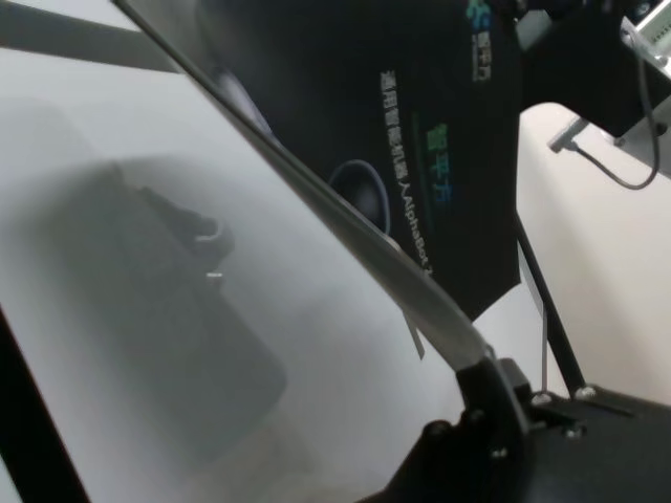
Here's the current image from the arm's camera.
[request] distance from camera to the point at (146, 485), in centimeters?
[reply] 17.1
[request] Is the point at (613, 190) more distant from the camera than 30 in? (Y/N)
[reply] Y
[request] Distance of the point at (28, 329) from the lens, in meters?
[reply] 0.153
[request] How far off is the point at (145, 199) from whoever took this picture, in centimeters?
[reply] 20.9
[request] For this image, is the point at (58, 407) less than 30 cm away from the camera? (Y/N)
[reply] Y
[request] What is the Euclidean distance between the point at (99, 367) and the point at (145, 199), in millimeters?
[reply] 63
